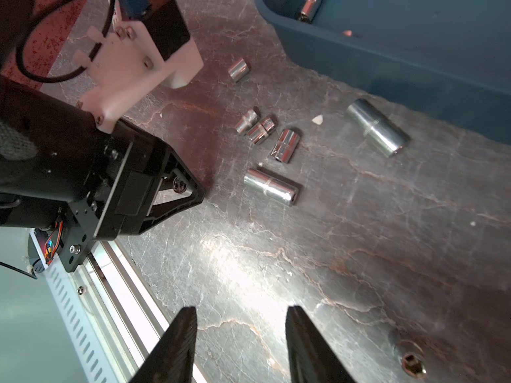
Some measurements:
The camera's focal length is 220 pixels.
Question: How far should the hand move laterally to line up with the loose sockets seen at column 270, row 186?
Answer: 1.1 in to the right

Question: In camera terms, does the TCP go up or down to point at the upright socket seen at column 411, row 363?
Answer: Down

Question: How far must the end effector move forward until its tips are level with the loose sockets seen at column 270, row 186?
Answer: Around 4.4 in

Question: Relative to the hand, does the upright socket seen at column 411, row 363 fall on the left or right?
Answer: Right

